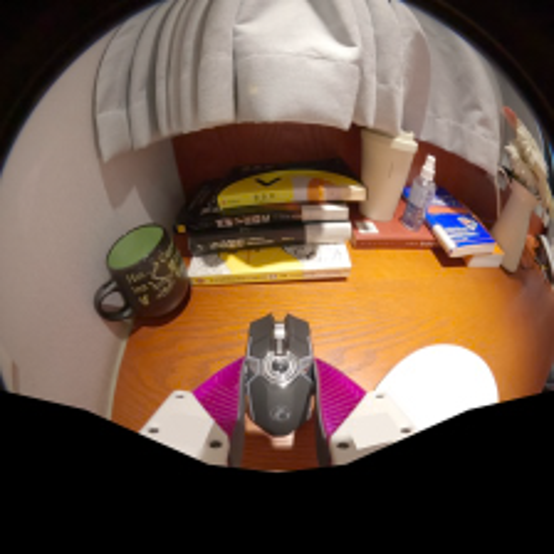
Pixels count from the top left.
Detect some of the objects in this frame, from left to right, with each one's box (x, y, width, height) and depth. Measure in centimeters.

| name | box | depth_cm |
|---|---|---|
| black mug | [94, 223, 96, 99] | 18.6 |
| book | [173, 203, 176, 32] | 27.4 |
| book | [188, 245, 163, 39] | 27.4 |
| book | [188, 220, 163, 35] | 27.6 |
| book | [351, 198, 87, 52] | 31.5 |
| white cup with lid | [359, 129, 59, 91] | 25.3 |
| clear spray bottle | [401, 156, 34, 74] | 27.0 |

